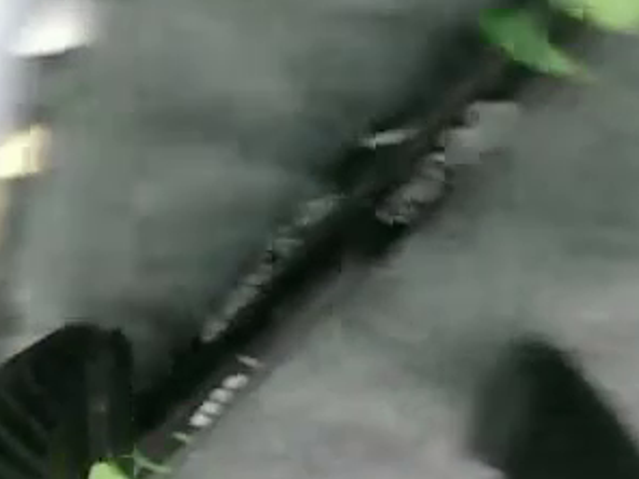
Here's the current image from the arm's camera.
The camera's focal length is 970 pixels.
Find the depth of point (430, 206). (in inches) No need to be exact. Number only. Answer: 4
Find the depth of point (147, 132). (in inches) No need to be exact. Number only. Answer: 4
Find the depth of point (562, 458). (in inches) No need to be exact. Number only. Answer: 4
Find the depth of point (100, 20). (in inches) No need to be exact. Number only. Answer: 3
Find the depth of point (61, 193). (in inches) No need to be exact. Number only. Answer: 4
Find the depth of point (331, 270). (in inches) No need to be exact. Number only. Answer: 4
